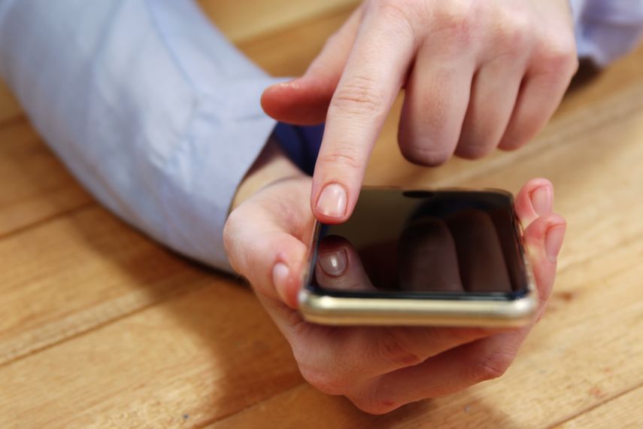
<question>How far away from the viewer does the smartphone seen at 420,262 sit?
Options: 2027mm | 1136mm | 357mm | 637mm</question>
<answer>357mm</answer>
